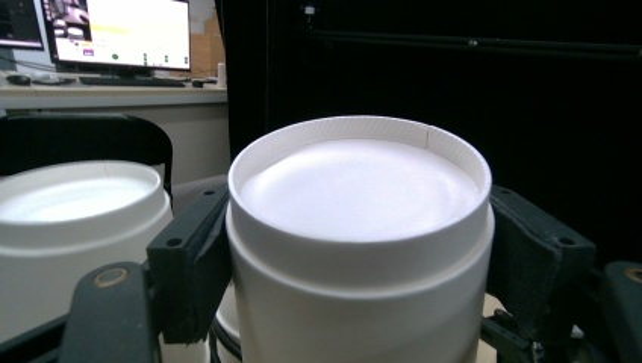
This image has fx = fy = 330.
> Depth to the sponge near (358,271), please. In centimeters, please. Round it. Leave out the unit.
not visible
> Can the camera see the cup right now?
yes
> Point to a lit monitor, then give the depth in centimeters.
(114,35), 157 centimeters
